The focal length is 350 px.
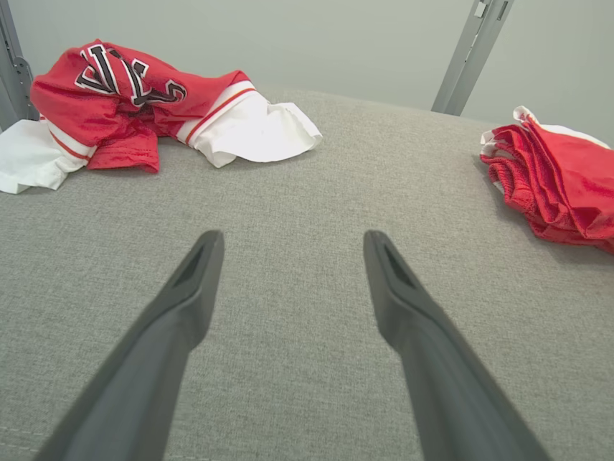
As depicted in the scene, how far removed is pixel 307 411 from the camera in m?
0.195

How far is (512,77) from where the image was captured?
79.1cm

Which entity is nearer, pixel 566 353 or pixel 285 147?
pixel 566 353

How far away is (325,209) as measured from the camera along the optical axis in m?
0.292

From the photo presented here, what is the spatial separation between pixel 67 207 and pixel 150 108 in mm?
117

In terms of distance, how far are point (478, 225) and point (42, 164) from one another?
372 millimetres

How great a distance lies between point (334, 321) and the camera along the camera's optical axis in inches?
8.94

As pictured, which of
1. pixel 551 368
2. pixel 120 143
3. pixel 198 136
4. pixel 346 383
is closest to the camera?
pixel 346 383

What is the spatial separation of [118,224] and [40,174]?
0.264 ft

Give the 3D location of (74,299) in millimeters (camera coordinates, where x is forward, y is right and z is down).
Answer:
(204, -143, 43)

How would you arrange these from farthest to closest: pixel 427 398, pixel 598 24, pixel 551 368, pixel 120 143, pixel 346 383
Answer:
pixel 598 24 > pixel 120 143 > pixel 551 368 > pixel 346 383 > pixel 427 398

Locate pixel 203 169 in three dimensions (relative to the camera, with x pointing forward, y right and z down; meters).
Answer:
(0.305, -0.092, -0.054)

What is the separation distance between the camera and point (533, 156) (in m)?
0.326

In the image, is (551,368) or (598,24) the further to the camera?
(598,24)

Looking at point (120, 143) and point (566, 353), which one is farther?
point (120, 143)

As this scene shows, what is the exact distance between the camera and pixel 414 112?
1.655 feet

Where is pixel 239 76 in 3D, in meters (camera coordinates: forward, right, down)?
(0.342, -0.068, -0.154)

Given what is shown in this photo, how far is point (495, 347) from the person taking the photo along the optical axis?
9.27 inches

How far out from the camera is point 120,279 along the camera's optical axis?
0.218m

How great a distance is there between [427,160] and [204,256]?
337 mm

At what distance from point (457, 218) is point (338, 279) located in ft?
0.439

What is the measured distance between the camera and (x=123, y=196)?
26.7 centimetres

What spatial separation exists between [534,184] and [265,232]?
236 mm
